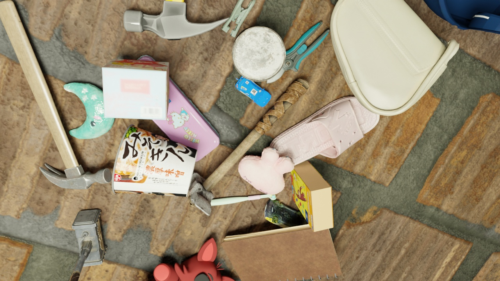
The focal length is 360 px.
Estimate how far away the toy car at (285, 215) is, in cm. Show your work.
Edges: (266, 203), (306, 223)
True size across the view ≈ 9.7 cm
Apparent size = sqrt((306 - 266)^2 + (223 - 203)^2) = 45 px
Depth = focal length * true size / apparent size = 360 * 9.7 / 45 = 77.6 cm
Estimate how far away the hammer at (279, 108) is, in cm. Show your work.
Edges: (300, 78), (198, 208)
True size across the view ≈ 31.4 cm
Apparent size = sqrt((300 - 198)^2 + (208 - 78)^2) = 165 px
Depth = focal length * true size / apparent size = 360 * 31.4 / 165 = 68.5 cm
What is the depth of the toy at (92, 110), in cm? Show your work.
Edges: (88, 83), (88, 139)
True size across the view ≈ 9.9 cm
Apparent size = 139 - 83 = 56 px
Depth = focal length * true size / apparent size = 360 * 9.9 / 56 = 63.6 cm
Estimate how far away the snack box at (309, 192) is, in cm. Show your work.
Edges: (307, 161), (315, 232)
True size across the view ≈ 14.4 cm
Apparent size = sqrt((315 - 307)^2 + (232 - 161)^2) = 71 px
Depth = focal length * true size / apparent size = 360 * 14.4 / 71 = 73.0 cm
